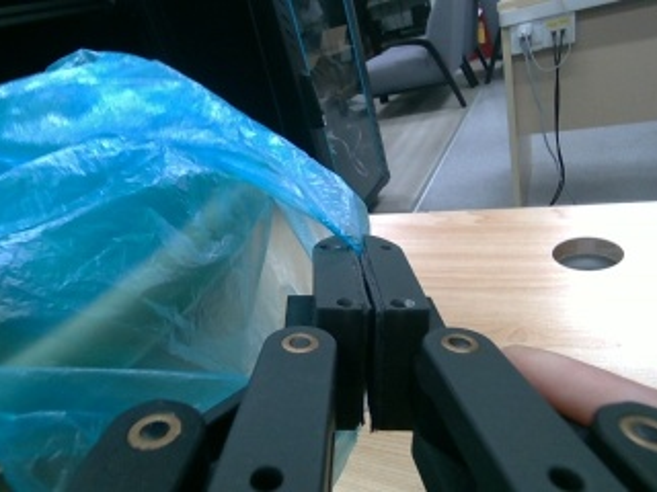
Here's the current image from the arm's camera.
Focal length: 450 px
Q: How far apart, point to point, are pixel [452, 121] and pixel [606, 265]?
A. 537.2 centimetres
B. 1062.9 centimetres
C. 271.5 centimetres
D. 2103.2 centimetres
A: C.
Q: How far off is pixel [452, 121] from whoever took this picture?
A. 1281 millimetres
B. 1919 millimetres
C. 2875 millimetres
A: C.
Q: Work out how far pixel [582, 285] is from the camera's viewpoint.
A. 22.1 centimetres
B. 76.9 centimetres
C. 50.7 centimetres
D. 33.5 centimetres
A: D.
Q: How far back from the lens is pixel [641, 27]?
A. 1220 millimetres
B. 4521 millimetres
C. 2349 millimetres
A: A.
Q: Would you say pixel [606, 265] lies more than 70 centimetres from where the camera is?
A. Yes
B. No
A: B.
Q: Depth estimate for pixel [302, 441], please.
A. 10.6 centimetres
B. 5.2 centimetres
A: B.
